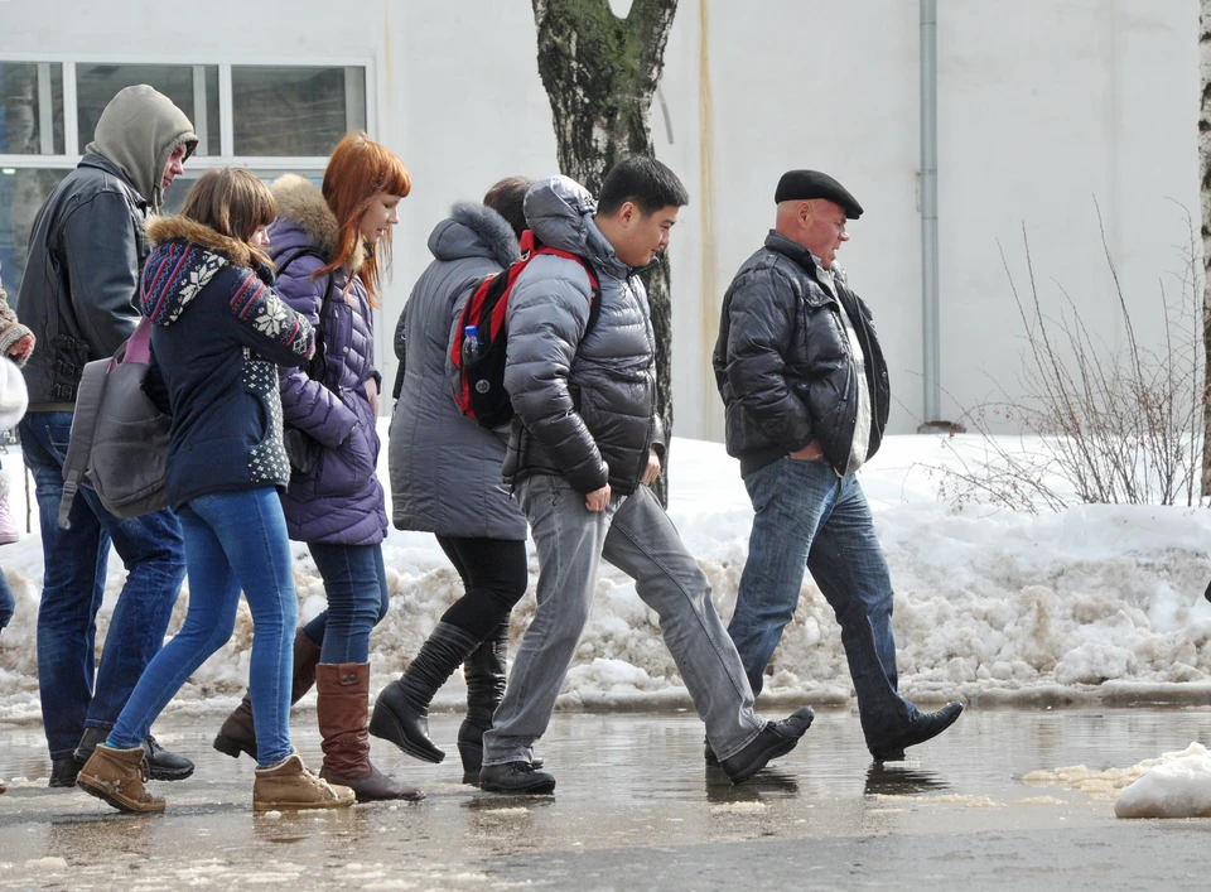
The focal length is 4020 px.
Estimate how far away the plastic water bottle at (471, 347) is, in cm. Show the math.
Opposite edges: (471, 324), (470, 365)
Actual span ≈ 11.6 cm
Span in the image = √((471 - 470)² + (365 - 324)²) = 41 px
Depth = focal length × actual span / span in the image = 4020 × 11.6 / 41 = 1137.4 cm
